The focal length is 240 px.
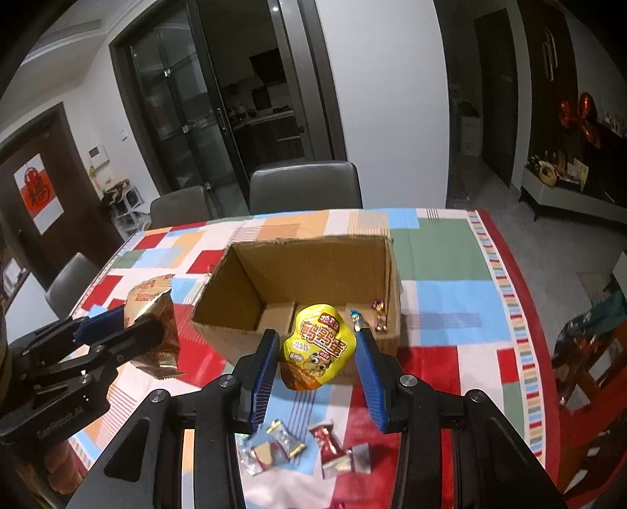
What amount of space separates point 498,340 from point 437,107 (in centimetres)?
120.4

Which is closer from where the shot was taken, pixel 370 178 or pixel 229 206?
pixel 370 178

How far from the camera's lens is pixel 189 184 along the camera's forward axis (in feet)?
5.695

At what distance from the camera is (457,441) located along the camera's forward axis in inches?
2.27

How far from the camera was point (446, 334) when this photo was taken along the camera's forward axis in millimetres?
336

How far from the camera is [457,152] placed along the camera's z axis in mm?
2678

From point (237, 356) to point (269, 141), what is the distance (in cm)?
350.4

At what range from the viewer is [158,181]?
1.620 meters

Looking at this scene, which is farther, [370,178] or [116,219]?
[116,219]

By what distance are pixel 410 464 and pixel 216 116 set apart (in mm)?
1749

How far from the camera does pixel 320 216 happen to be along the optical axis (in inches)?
25.75

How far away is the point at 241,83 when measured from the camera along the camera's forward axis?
2736mm

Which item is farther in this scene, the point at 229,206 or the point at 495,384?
the point at 229,206

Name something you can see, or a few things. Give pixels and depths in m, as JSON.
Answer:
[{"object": "yellow pouch", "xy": [319, 348], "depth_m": 0.114}]

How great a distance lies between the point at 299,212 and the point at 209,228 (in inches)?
12.71

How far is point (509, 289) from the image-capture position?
1.172 ft

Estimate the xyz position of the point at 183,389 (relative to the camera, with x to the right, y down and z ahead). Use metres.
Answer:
(-0.238, 0.213, 0.344)

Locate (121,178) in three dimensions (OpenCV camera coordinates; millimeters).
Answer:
(-1827, -850, 1580)
